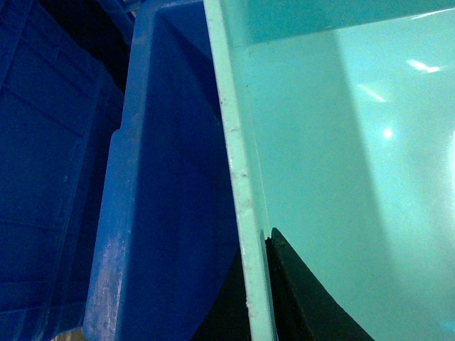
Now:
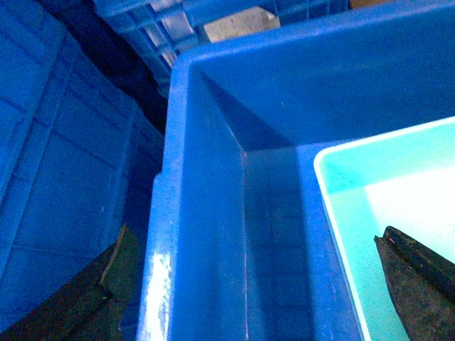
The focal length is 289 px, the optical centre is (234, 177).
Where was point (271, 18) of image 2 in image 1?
out of view
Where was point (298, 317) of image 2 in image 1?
hidden
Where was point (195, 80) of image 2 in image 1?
[161, 32]
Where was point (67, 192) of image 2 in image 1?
[24, 159]
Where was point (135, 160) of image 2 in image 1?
[104, 130]
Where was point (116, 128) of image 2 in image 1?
[82, 94]
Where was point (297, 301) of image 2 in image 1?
hidden
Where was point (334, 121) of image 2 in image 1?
hidden
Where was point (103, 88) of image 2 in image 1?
[66, 48]
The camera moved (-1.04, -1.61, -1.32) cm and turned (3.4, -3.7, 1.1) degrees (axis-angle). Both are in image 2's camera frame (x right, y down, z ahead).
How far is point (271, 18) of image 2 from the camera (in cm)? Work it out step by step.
Match in image 1: out of view, so can't triangulate
Depth by eye ≈ 36.4 cm
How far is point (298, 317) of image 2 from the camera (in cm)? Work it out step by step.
Match in image 1: hidden, so can't triangulate
Depth by eye ≈ 29.6 cm
